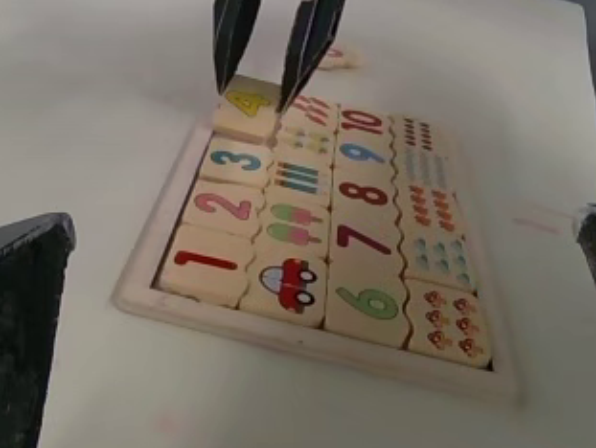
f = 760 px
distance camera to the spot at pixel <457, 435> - 221 mm
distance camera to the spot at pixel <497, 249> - 318 mm
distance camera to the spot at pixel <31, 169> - 271 mm
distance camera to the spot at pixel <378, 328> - 249 mm
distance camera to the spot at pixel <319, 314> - 247 mm
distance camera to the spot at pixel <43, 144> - 288 mm
